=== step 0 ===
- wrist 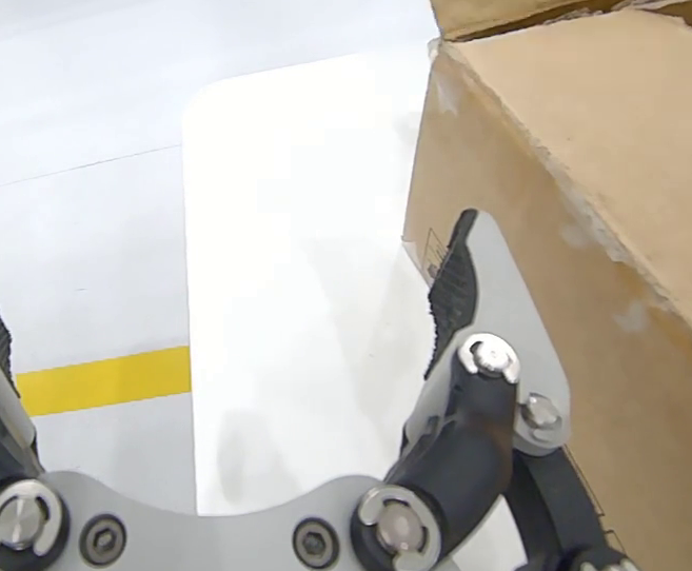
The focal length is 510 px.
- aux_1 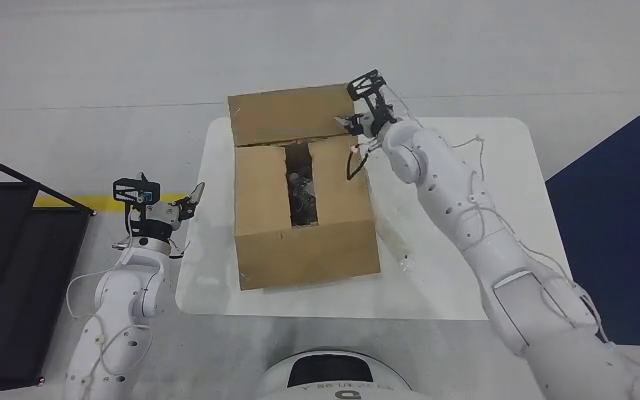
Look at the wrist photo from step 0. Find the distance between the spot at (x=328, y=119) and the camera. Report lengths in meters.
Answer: 0.42 m.
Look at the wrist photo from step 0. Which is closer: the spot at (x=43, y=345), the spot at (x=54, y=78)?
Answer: The spot at (x=43, y=345).
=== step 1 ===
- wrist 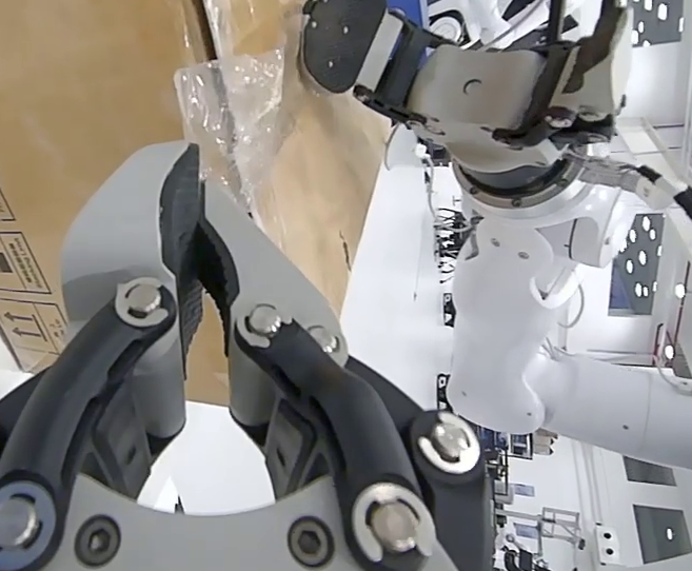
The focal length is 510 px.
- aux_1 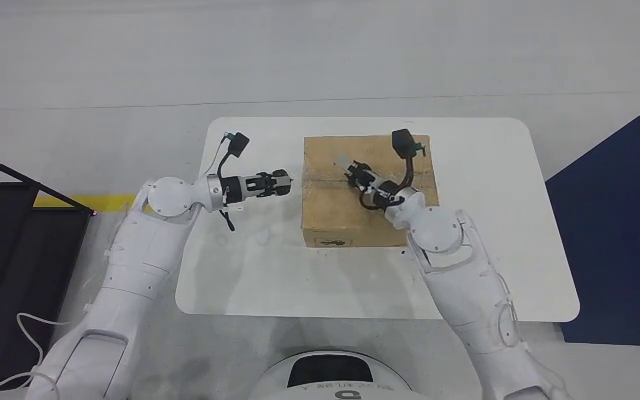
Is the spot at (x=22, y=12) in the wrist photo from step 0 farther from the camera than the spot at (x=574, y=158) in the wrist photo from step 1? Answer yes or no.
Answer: Yes.
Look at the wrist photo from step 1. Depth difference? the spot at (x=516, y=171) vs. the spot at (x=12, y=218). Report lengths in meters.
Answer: 0.12 m.
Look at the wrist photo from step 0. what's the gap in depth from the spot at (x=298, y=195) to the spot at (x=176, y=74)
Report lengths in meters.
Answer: 1.08 m.
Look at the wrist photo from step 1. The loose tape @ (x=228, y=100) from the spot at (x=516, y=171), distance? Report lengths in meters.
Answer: 0.20 m.
